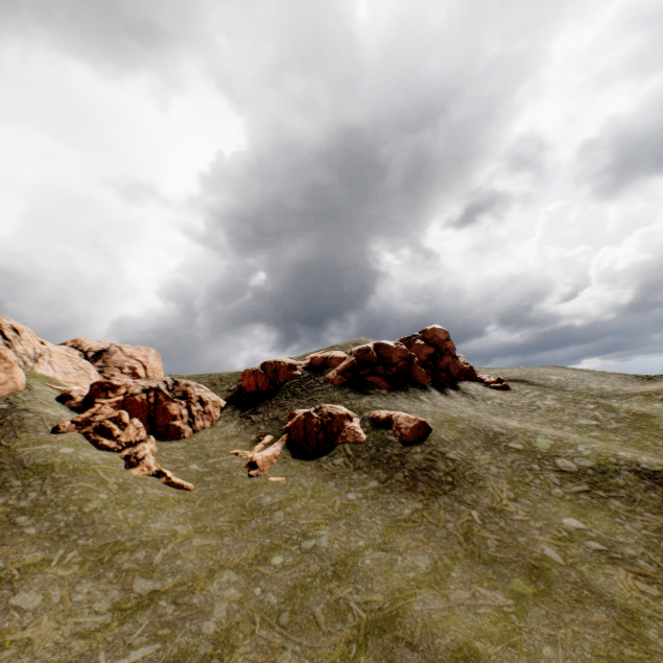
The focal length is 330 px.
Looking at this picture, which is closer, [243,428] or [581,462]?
[581,462]

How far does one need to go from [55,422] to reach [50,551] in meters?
13.8

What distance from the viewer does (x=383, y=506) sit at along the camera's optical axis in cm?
2045

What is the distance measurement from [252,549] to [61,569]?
8.10 metres

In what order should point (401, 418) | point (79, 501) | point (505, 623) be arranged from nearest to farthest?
point (505, 623) < point (79, 501) < point (401, 418)

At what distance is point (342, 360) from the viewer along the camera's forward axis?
3877 centimetres

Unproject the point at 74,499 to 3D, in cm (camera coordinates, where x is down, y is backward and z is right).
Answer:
(908, -1792, -1375)

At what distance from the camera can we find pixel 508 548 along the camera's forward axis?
1678 centimetres

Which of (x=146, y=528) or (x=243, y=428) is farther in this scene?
(x=243, y=428)

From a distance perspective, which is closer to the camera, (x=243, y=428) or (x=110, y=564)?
(x=110, y=564)

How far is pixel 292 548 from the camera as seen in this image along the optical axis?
17.2 m

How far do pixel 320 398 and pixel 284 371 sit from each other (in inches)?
319

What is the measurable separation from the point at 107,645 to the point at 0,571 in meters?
5.89

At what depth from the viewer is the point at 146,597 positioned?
13.9 m

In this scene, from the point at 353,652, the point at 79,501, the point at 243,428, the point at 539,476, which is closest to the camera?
the point at 353,652

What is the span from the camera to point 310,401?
3436 cm

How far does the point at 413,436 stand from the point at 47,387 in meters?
37.6

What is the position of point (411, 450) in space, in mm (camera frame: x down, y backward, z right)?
(8927, -24728, 5979)

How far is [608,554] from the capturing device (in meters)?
16.5

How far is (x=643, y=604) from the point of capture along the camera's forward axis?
14008 millimetres

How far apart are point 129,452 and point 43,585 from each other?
10880 millimetres

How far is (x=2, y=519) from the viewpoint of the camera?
15.9 metres

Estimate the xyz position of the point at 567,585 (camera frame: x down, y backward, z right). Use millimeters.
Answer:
(11305, -14750, 10468)
